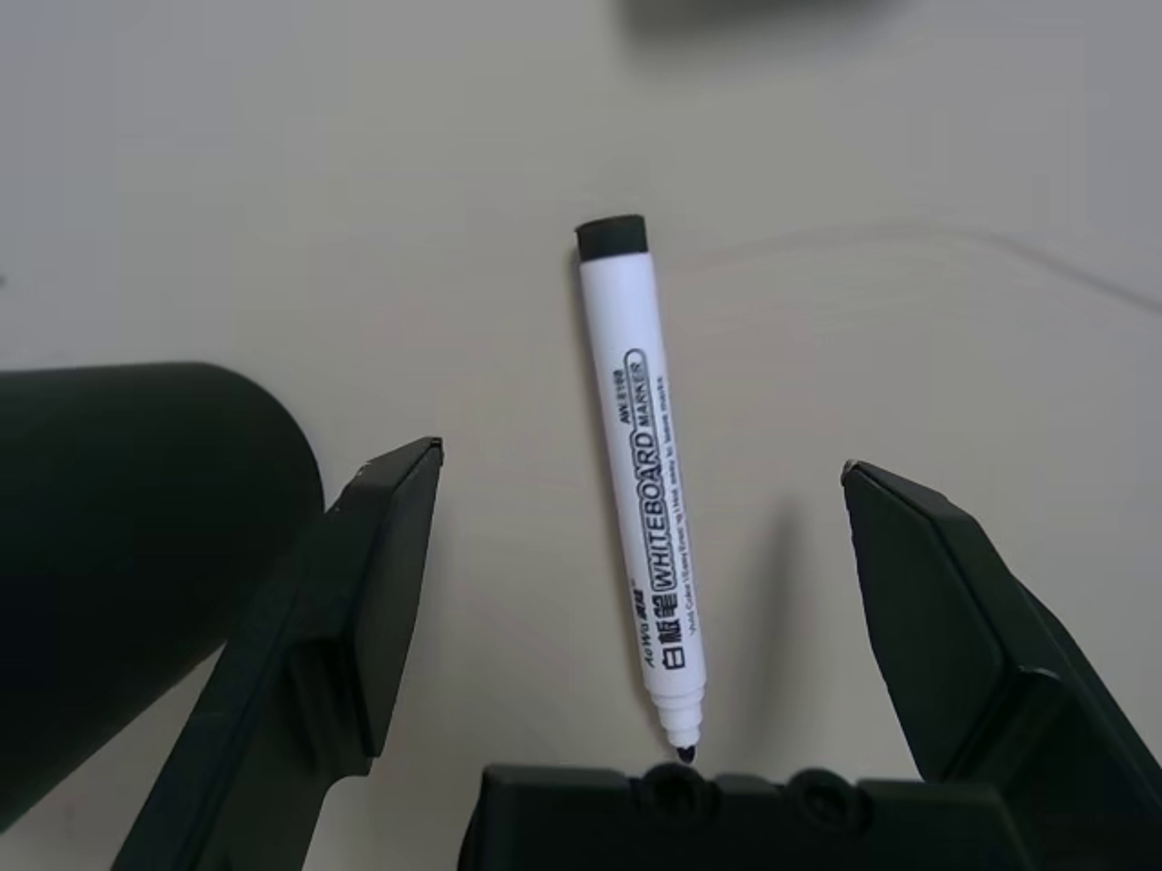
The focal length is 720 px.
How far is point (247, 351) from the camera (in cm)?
16.9
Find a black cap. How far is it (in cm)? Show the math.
Location: (610, 236)
Opposite edges: (579, 242), (645, 232)
Apparent size = sqrt((645 - 579)**2 + (242 - 232)**2) = 67 px
True size ~ 1.3 cm
Distance = focal length * true size / apparent size = 720 * 1.3 / 67 = 14.0 cm
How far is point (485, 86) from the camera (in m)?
0.15
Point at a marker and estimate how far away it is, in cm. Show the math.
Location: (620, 289)
Opposite edges: (615, 495), (682, 485)
Apparent size = sqrt((682 - 615)**2 + (495 - 485)**2) = 68 px
True size ~ 1.4 cm
Distance = focal length * true size / apparent size = 720 * 1.4 / 68 = 14.8 cm
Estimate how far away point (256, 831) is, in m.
0.07
